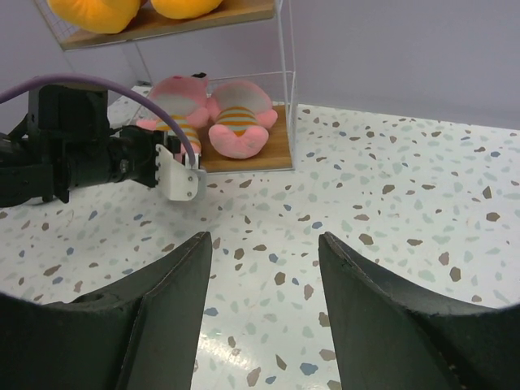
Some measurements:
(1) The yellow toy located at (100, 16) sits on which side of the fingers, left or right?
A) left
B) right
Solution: A
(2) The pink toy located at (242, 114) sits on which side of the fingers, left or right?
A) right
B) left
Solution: B
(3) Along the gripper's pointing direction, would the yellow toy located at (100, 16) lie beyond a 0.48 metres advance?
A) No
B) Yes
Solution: A
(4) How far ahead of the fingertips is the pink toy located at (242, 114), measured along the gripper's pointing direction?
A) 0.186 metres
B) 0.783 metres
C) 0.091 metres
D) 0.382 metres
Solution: D
